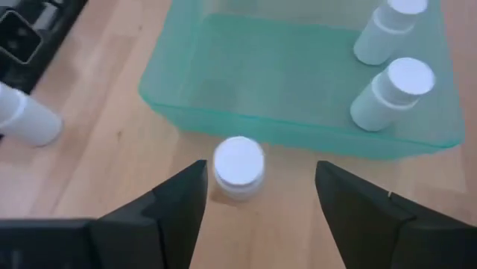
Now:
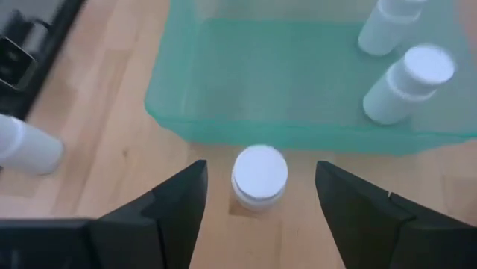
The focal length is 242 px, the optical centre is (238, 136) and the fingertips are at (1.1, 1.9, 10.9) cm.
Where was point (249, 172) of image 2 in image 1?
[229, 160]
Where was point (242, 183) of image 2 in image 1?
[221, 171]
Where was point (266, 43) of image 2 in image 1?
[264, 43]
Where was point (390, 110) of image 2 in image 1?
[374, 117]
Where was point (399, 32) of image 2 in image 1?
[391, 43]
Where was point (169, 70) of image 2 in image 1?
[166, 60]
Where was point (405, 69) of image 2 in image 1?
[388, 79]
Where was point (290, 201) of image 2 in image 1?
[269, 192]
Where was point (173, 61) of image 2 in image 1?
[171, 51]
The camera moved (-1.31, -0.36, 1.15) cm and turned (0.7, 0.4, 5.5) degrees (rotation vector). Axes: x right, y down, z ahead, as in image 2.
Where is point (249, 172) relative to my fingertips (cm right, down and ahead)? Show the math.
Match in image 1: (229, 160)
Lens distortion: small
Without the rotation = (229, 160) rotated by (-0.7, -0.4, -5.5) degrees = (230, 164)
Disparity in x = 230 − 249 = -19 px
Pixels from centre = 230 − 238 = -8 px
Depth = (focal length × move right − pixels from centre × move ahead) / disparity = (242 × (-1.31) − (-8) × 1.15) / (-19) = (-317.02 − (-9.2)) / (-19) = -307.82 / (-19) = 16.2 cm
Right of the camera = (x − centre x) × depth / focal length = (249 − 238) × 16.2 / 242 = 0.7 cm
Down from the camera = (y − centre y) × depth / focal length = (172 − 136) × 16.2 / 242 = 2.4 cm
From the fingertips = (right, down, depth) − fingertips = (0.7, 2.4, 16.2) − (1.1, 1.9, 10.9) = (-0.4, 0.5, 5.3) cm
Would the fingertips close on that exact spot? no
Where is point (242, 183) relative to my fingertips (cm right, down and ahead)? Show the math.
Match in image 1: (221, 171)
Lens distortion: small
Without the rotation = (221, 171) rotated by (-0.7, -0.4, -5.5) degrees = (223, 176)
Disparity in x = 223 − 242 = -19 px
Pixels from centre = 223 − 238 = -15 px
Depth = (focal length × move right − pixels from centre × move ahead) / disparity = (242 × (-1.31) − (-15) × 1.15) / (-19) = (-317.02 − (-17.25)) / (-19) = -299.77 / (-19) = 15.8 cm
Right of the camera = (x − centre x) × depth / focal length = (242 − 238) × 15.8 / 242 = 0.3 cm
Down from the camera = (y − centre y) × depth / focal length = (183 − 136) × 15.8 / 242 = 3.1 cm
From the fingertips = (right, down, depth) − fingertips = (0.3, 3.1, 15.8) − (1.1, 1.9, 10.9) = (-0.8, 1.2, 4.9) cm
Would the fingertips close on that exact spot? no
